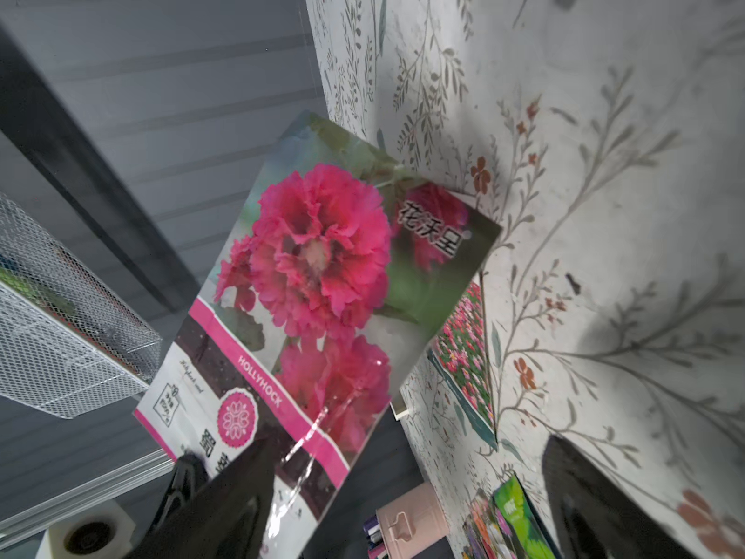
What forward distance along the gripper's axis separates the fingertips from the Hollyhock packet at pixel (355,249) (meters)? Approximately 0.055 m.
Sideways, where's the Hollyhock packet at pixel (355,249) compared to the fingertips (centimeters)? I'd say 2.5 cm to the left.
